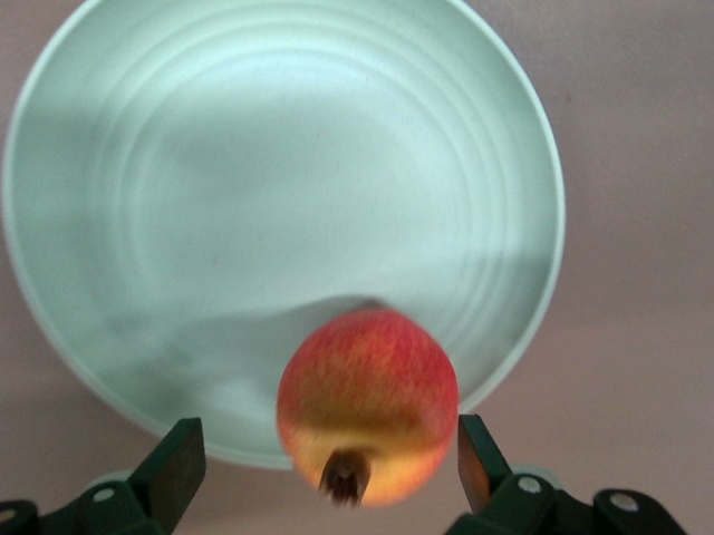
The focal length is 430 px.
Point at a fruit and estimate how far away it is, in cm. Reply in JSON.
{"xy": [368, 401], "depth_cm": 15.4}
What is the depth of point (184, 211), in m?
0.199
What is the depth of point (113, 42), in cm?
16.5
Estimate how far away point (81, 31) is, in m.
0.158
